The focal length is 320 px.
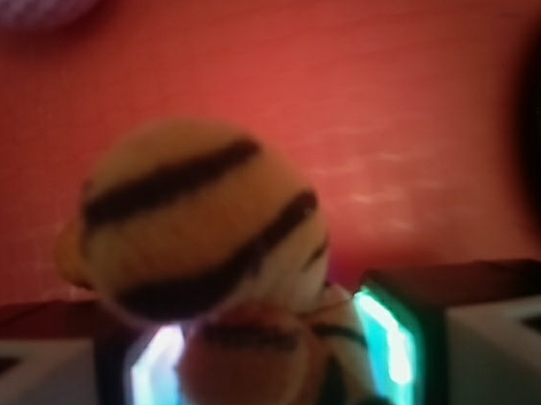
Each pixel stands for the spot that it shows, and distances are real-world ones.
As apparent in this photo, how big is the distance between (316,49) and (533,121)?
5.5cm

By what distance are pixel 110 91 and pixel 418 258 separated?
84 mm

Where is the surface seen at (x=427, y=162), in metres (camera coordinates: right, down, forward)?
(0.037, -0.009, 0.075)

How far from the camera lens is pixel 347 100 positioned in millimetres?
75

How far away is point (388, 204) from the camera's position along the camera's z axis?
75mm

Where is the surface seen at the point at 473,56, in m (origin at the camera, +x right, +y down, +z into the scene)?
(0.050, -0.036, 0.075)

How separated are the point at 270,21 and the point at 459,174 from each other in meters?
0.06

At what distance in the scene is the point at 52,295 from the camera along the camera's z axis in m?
0.08

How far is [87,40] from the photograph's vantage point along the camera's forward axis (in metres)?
0.07

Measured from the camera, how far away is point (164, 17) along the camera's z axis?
75 mm

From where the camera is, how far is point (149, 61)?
75 millimetres

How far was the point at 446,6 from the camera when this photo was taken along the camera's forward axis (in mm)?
75

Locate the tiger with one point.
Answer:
(195,217)

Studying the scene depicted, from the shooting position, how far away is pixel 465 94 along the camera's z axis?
7.5cm

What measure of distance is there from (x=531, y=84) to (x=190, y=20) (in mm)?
86
